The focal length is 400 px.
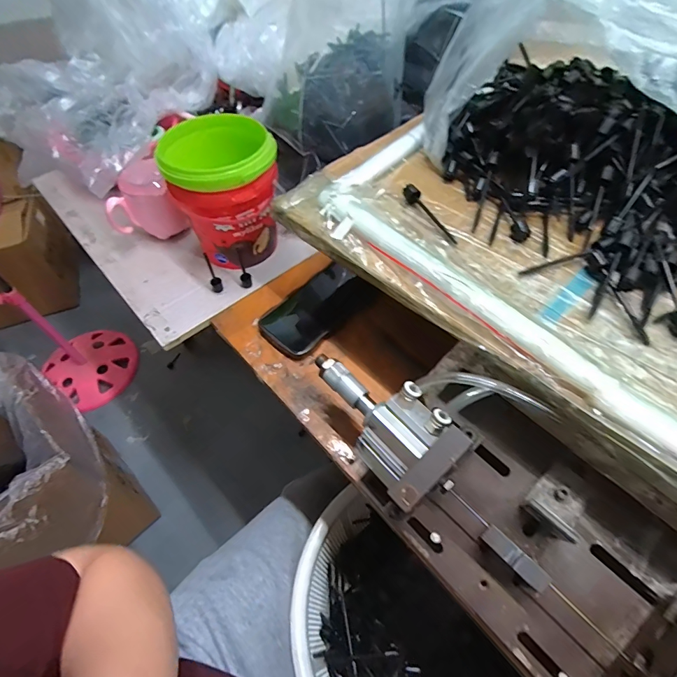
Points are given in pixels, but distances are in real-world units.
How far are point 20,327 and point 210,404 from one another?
2.464 ft

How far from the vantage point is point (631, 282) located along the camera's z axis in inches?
12.39

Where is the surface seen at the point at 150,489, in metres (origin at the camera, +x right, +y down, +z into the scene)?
(-0.526, 0.421, 1.127)

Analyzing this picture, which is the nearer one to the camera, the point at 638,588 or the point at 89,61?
the point at 638,588

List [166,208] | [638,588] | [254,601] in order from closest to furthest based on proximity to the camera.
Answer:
[638,588], [254,601], [166,208]

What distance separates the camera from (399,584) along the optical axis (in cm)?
48.3

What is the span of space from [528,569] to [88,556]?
1.031ft

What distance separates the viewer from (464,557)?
324 mm

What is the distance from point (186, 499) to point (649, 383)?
1122 mm

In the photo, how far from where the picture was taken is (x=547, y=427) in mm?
364

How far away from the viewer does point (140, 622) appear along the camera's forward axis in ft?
0.756

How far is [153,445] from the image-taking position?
3.887ft

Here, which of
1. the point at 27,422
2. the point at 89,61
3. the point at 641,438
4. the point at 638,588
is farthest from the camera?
the point at 27,422

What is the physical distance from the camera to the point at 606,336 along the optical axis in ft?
1.018

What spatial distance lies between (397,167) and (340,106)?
0.450 ft

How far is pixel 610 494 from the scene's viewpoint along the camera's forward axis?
0.314 meters

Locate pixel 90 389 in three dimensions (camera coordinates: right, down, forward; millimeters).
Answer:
(-776, 159, 1263)

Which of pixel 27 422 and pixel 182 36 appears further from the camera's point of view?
pixel 27 422

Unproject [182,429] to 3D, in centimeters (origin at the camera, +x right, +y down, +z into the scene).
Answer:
(-47.2, 27.4, 121.9)

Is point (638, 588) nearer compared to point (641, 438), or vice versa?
point (641, 438)

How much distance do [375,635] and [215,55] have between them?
83.1cm

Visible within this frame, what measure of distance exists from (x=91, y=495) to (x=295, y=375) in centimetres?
57.4

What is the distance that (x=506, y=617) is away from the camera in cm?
30.2
